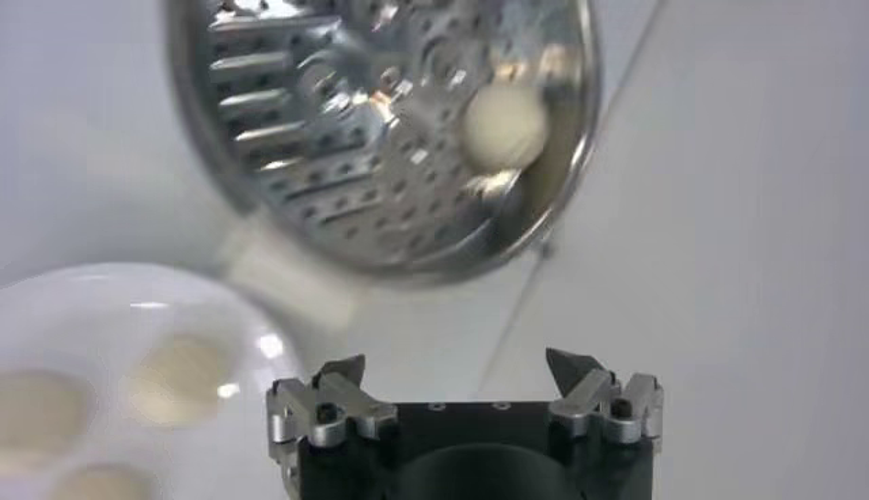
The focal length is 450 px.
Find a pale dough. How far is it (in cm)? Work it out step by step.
Position in the image: (44, 398)
Edges: (44, 371), (44, 465)
Size in the image = 465 - 371 = 94 px
Real size ≈ 8.1 cm
Distance = focal length × real size / size in the image = 450 × 8.1 / 94 = 38.8 cm
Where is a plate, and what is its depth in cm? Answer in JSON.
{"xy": [88, 317], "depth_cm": 37.7}
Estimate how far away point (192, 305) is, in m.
0.41
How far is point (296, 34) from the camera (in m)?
0.31
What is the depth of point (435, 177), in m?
0.37
